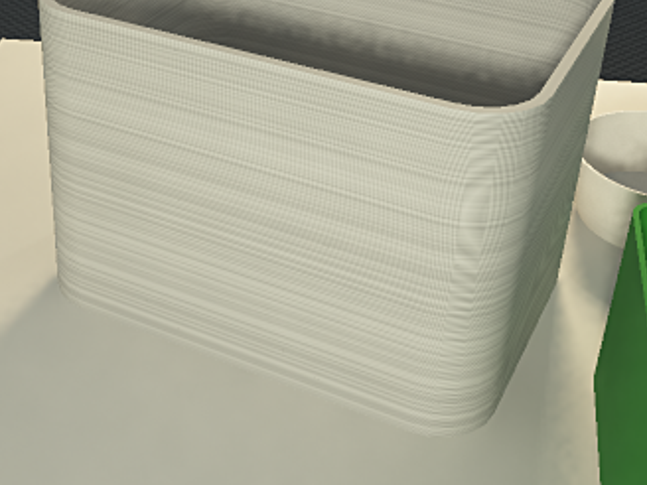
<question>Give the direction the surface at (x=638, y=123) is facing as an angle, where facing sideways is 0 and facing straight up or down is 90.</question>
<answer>3 degrees.</answer>
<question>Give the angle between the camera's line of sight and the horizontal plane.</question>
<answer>35 degrees.</answer>
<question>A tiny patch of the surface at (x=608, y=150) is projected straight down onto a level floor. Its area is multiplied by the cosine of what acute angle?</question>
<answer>76 degrees.</answer>
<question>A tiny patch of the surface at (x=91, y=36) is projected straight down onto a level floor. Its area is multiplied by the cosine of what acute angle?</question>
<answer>90 degrees.</answer>
